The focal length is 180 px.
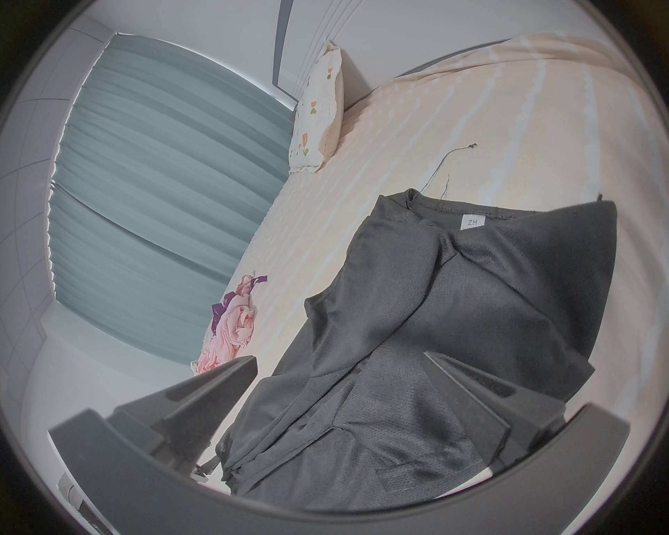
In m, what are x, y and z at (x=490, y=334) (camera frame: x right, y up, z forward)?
(0.085, -0.036, 0.075)

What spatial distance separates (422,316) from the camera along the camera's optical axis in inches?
4.44

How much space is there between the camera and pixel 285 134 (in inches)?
48.56

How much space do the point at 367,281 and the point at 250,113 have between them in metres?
1.626

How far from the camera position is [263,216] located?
147.3cm

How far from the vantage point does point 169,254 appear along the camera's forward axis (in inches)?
50.28

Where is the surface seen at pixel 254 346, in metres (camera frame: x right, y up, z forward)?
(-0.176, -0.174, 0.358)

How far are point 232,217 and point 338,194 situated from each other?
1.384 metres

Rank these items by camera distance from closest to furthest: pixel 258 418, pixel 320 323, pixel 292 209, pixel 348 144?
pixel 320 323, pixel 258 418, pixel 348 144, pixel 292 209

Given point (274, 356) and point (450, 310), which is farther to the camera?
point (274, 356)

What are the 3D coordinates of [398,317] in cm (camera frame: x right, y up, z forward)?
(4.8, -3.7, 12.6)

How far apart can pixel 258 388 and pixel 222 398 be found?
0.238 metres

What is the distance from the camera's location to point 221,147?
1088 millimetres

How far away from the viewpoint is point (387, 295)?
0.459ft

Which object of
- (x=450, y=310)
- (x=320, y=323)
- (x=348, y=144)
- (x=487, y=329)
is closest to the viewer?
(x=487, y=329)

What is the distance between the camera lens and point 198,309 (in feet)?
5.223

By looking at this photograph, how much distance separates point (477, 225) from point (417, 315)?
0.083 metres

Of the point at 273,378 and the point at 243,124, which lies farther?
the point at 243,124

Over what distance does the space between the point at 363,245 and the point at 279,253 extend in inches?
13.25

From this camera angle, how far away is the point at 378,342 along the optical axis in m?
0.131

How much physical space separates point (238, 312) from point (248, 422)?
0.875 ft

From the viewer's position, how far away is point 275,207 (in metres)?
0.964

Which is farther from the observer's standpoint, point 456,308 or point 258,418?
point 258,418
